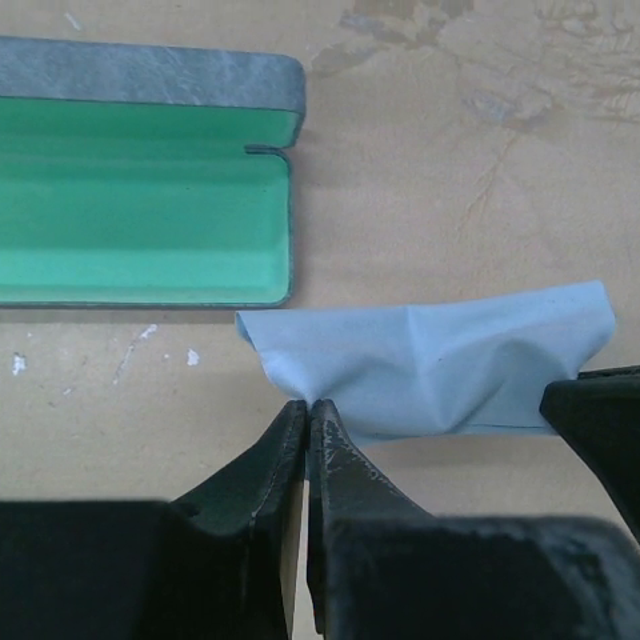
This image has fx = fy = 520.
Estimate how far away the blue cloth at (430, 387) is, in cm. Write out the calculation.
Real size ≈ 4.1 cm
Endpoints: (424, 306), (435, 434)
Apparent size = √((435 − 424)² + (434 − 306)²) = 128 px
Depth = focal length × real size ÷ apparent size = 520 × 4.1 ÷ 128 = 16.7 cm
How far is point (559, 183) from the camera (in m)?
0.254
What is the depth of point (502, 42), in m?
0.254
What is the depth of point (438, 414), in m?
0.162
